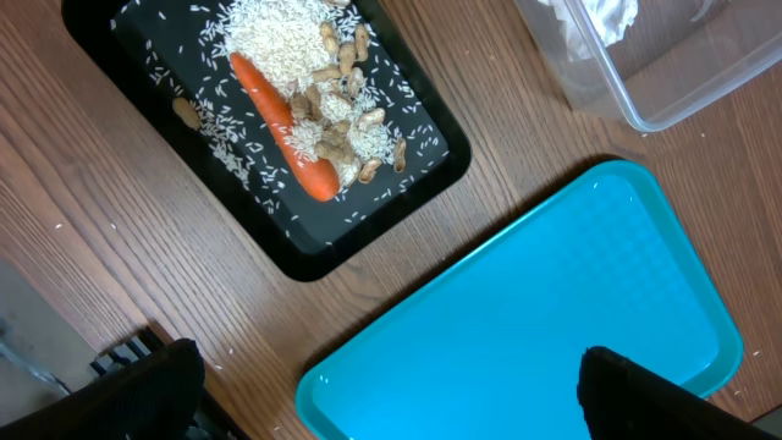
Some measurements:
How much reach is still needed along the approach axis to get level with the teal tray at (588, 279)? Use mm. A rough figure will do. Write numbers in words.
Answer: two hundred sixty-two millimetres
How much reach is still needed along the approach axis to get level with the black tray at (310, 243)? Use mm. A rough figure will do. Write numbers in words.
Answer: two hundred forty-eight millimetres
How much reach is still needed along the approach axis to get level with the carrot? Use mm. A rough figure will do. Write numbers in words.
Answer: two hundred thirty-six millimetres
